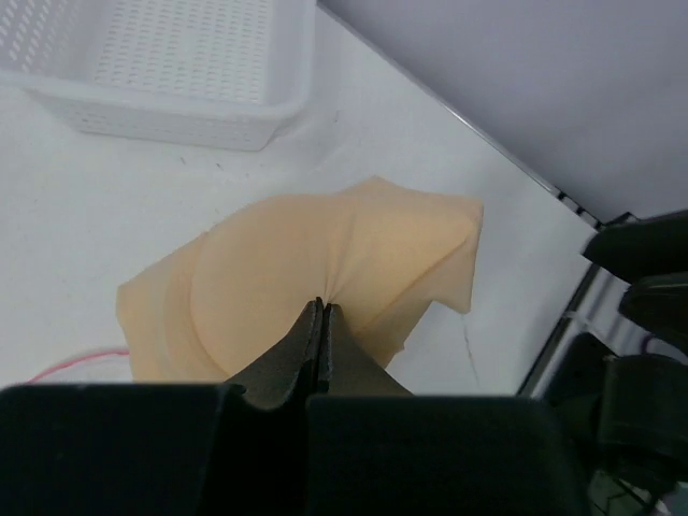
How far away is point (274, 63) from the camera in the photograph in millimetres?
485

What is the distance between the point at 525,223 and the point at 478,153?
0.103 metres

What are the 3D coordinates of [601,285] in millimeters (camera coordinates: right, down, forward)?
(297, 28, 478)

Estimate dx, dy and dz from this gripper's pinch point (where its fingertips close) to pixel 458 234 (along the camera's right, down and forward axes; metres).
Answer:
(0.051, -0.028, 0.016)

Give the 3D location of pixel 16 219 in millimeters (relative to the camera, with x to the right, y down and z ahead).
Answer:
(-290, -37, 370)

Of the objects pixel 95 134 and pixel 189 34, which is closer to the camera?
pixel 95 134

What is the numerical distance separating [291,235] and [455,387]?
0.292m

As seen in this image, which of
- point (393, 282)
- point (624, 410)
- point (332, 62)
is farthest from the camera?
point (332, 62)

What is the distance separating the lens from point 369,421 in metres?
0.032

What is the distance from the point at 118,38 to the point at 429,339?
1.544ft

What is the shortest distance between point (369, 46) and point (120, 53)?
0.299 meters

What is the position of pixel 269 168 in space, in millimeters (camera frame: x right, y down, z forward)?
(-77, -98, 445)

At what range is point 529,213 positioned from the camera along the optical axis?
49.8 centimetres

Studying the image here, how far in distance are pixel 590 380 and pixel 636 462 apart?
0.490 feet

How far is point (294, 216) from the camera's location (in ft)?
0.571

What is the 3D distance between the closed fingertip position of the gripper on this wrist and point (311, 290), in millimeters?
10

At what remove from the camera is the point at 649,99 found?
420mm

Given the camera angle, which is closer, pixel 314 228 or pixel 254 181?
pixel 314 228

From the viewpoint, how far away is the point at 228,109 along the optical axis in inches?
13.25

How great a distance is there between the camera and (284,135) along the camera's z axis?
465 millimetres

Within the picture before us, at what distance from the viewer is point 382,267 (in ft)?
0.511

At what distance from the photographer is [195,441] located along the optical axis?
0.105 ft

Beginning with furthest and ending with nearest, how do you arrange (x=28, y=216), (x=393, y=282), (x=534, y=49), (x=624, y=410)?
(x=534, y=49), (x=28, y=216), (x=624, y=410), (x=393, y=282)

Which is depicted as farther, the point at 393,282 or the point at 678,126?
the point at 678,126

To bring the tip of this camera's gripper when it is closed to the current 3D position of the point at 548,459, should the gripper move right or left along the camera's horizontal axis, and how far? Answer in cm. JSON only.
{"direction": "right", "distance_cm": 2.1}

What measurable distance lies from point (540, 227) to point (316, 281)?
419 mm

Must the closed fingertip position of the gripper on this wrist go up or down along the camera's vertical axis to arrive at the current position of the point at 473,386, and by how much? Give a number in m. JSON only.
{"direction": "down", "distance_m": 0.103}
